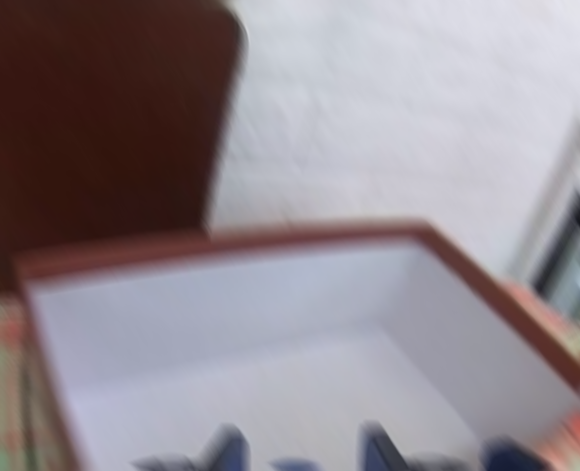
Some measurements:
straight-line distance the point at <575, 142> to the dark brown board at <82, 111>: 23.6 inches
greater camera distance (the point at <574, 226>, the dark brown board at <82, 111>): the point at <574, 226>
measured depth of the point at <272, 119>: 17.3 inches
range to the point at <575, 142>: 24.8 inches
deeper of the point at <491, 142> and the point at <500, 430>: the point at <491, 142>
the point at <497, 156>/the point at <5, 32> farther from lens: the point at <497, 156>
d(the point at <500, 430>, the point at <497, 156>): 14.2 inches
